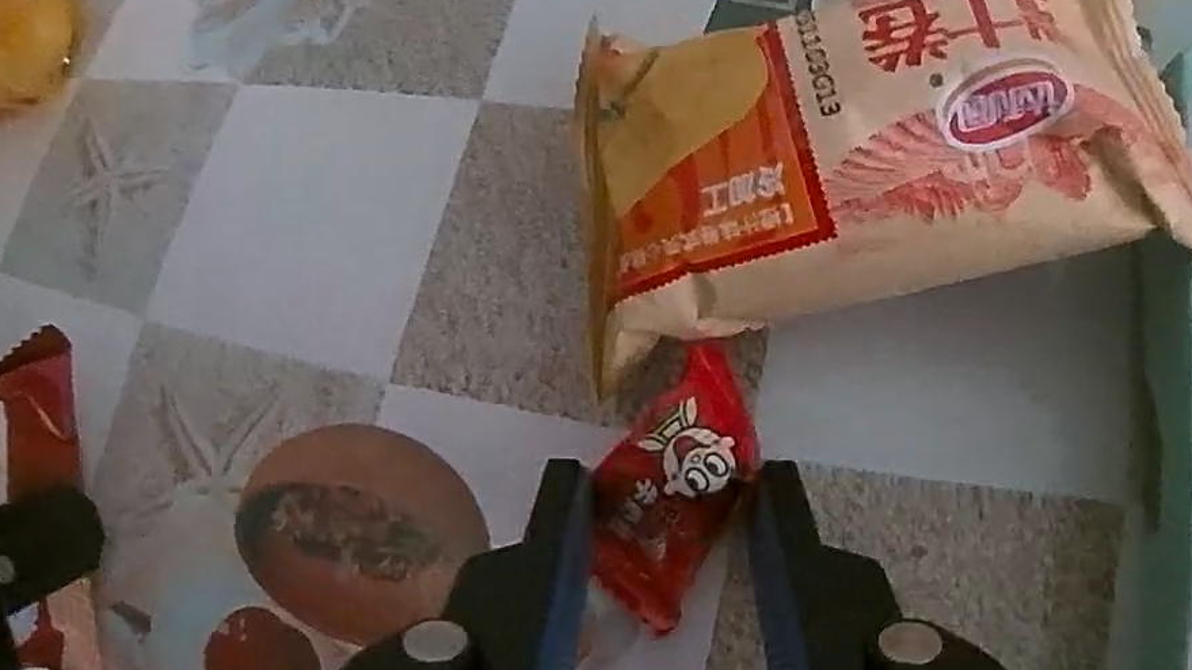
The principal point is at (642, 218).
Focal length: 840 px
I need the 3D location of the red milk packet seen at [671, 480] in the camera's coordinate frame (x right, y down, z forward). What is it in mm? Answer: (2, 30, 115)
